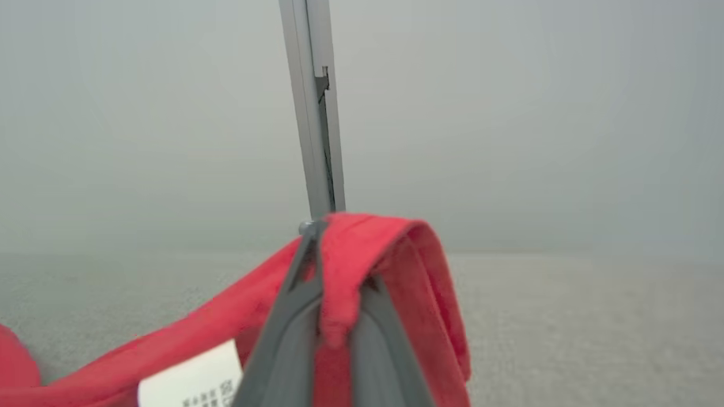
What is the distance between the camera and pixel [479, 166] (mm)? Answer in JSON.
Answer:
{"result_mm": 598}
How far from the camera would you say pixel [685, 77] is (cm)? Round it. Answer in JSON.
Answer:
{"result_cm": 51}
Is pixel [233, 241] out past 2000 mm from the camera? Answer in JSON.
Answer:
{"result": false}
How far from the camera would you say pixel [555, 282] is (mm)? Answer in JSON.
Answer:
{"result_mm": 336}
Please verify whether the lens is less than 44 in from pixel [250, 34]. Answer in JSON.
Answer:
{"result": true}
